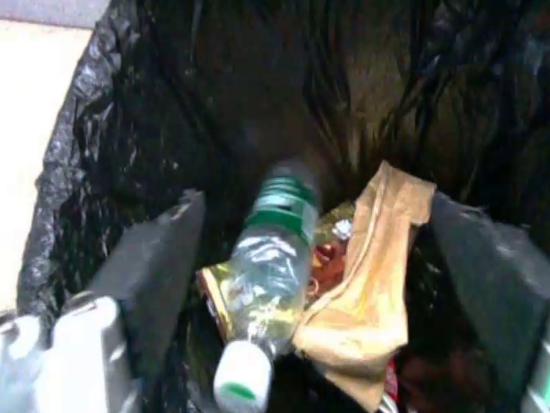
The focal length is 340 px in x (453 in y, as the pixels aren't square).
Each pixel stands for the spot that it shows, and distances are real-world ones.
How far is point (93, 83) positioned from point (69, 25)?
1.879 ft

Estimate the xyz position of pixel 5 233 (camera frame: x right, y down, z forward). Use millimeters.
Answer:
(-351, 27, 452)

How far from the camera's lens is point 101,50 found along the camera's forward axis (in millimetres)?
207

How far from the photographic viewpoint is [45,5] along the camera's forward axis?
0.63 meters

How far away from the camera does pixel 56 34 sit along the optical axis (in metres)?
0.65

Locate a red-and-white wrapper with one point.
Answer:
(391, 385)

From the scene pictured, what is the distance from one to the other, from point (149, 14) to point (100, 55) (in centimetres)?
3.9

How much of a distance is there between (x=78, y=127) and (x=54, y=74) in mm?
507

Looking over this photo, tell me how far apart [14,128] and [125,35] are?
0.44m

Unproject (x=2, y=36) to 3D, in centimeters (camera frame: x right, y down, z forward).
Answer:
(-48.0, -22.6, 61.6)

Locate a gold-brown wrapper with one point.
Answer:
(212,294)

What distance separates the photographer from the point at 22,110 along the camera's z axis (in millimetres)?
551

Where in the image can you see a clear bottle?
(270, 261)

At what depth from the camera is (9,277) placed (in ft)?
1.39

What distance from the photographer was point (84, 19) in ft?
2.15

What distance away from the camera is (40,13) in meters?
0.64

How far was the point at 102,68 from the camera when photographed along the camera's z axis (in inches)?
8.15

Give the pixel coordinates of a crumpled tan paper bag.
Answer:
[367,287]
